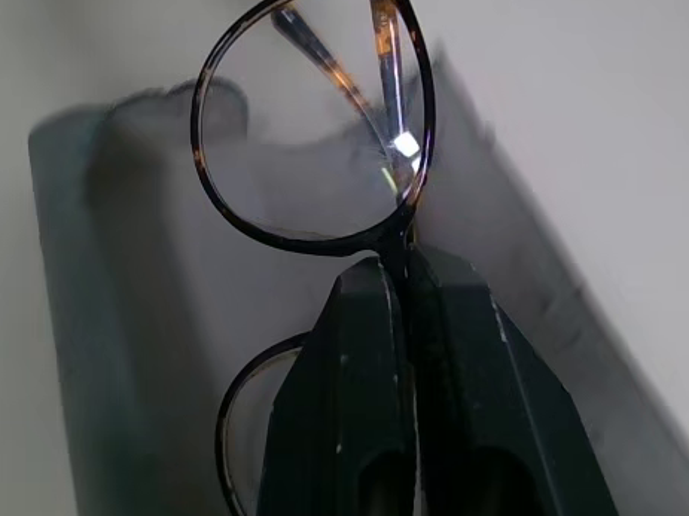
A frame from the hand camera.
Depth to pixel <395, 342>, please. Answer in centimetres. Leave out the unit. 7.0
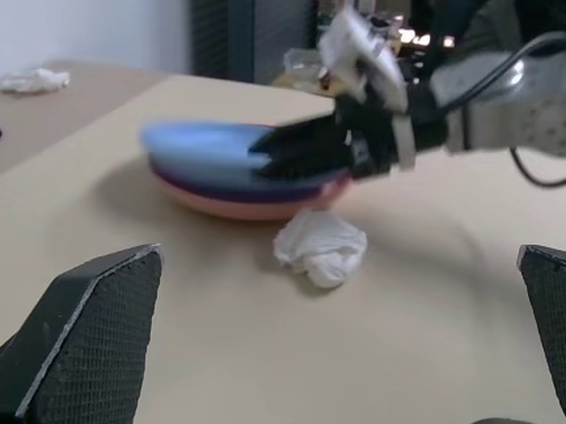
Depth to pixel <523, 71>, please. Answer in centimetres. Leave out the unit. 34.2
